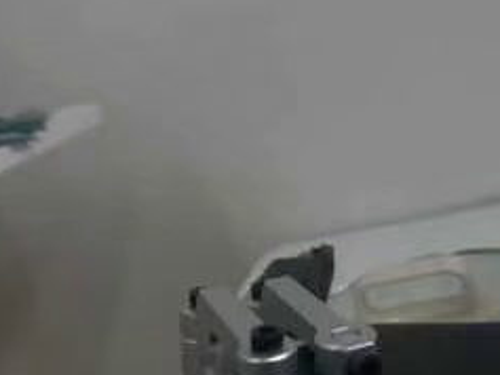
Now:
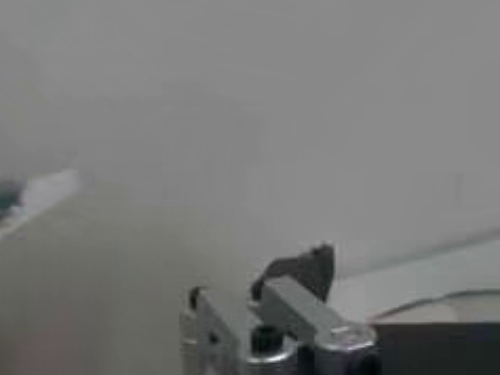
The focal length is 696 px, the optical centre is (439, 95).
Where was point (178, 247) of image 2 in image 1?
[195, 188]
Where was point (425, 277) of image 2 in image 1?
[436, 232]
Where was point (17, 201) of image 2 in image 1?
[42, 127]
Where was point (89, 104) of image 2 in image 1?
[115, 40]
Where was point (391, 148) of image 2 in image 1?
[411, 103]
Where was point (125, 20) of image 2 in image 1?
out of view
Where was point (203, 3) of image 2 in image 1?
out of view
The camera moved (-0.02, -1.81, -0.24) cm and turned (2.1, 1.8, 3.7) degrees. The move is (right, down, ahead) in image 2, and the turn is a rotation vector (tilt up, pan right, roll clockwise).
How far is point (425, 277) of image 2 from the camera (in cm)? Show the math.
Same point in image 1: (436, 232)
Lens distortion: small
Corrected for the turn = (436, 232) rotated by (-2.1, -1.8, -3.7) degrees = (424, 259)
Parallax in y = 259 - 277 = -18 px
Pixels from centre = 259 - 95 = 164 px
Depth = (focal length * move down - pixels from centre * move ahead) / parallax = (696 * (-1.81) - 164 * (-0.24)) / (-18) = (-1259.76 - (-39.36)) / (-18) = -1220.4 / (-18) = 67.8 cm
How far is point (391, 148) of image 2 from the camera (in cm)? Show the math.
Same point in image 1: (411, 103)
Lens distortion: small
Corrected for the turn = (411, 103) rotated by (-2.1, -1.8, -3.7) degrees = (390, 131)
Parallax in y = 131 - 148 = -17 px
Pixels from centre = 131 - 95 = 36 px
Depth = (focal length * move down - pixels from centre * move ahead) / parallax = (696 * (-1.81) - 36 * (-0.24)) / (-17) = (-1259.76 - (-8.64)) / (-17) = -1251.12 / (-17) = 73.6 cm
